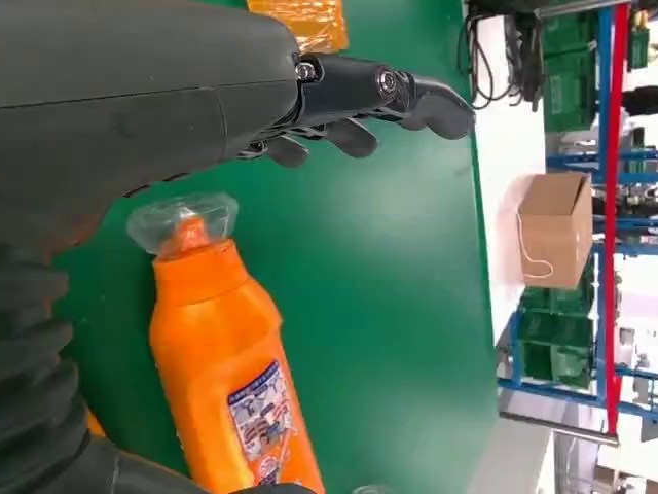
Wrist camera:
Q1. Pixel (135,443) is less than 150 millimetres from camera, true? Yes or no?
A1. no

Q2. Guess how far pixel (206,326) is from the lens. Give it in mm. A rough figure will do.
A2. 268

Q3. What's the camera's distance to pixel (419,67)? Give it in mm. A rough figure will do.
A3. 576

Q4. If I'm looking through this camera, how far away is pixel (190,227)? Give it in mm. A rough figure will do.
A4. 269

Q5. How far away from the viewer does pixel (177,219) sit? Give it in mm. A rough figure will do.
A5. 267

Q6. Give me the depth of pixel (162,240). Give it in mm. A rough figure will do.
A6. 268

